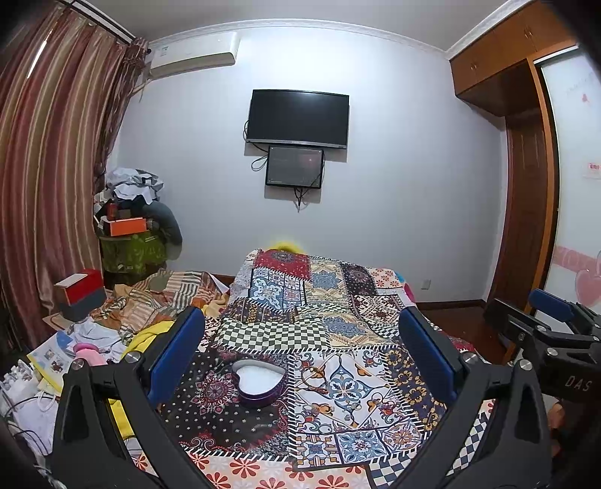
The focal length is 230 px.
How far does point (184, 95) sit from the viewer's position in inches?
59.04

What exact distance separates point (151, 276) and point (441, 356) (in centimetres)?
141.2

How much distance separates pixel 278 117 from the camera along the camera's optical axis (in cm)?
150.2

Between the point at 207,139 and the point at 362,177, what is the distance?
1.244m

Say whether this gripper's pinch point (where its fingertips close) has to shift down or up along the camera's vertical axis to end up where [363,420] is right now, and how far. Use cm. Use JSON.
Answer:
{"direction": "down", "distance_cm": 25.6}

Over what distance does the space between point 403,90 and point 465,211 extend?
1.200 metres

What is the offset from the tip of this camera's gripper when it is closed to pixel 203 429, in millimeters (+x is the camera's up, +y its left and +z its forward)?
(-260, 155, 121)

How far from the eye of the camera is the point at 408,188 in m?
1.667

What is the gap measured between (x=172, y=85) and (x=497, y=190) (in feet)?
10.672

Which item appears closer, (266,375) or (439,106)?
(266,375)

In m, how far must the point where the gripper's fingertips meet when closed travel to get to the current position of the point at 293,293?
0.756

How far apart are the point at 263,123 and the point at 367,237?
117.2 centimetres

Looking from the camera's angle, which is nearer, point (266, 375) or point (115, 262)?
point (266, 375)

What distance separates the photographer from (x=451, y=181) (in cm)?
165.0

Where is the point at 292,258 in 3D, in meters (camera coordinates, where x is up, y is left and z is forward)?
(-0.072, 0.038, 1.040)

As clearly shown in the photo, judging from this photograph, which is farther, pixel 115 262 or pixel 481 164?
pixel 481 164

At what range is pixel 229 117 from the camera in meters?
1.553

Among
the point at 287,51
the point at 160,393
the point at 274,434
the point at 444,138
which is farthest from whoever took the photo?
the point at 444,138

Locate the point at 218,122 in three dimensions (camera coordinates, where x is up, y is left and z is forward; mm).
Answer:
(940, 654, 1560)

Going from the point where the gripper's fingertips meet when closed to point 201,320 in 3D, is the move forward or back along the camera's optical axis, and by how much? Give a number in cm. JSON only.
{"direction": "back", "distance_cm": 2.2}

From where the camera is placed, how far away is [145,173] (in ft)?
4.717

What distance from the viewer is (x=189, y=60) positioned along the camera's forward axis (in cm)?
132.3

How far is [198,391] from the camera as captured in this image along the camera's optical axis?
336 mm

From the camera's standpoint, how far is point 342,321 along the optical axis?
0.642m

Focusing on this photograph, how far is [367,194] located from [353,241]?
37.6 centimetres

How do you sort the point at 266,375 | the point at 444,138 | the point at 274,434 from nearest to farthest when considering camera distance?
the point at 274,434 → the point at 266,375 → the point at 444,138

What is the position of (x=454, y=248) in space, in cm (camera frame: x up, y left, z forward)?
(-5.7, -139.9, 177.4)
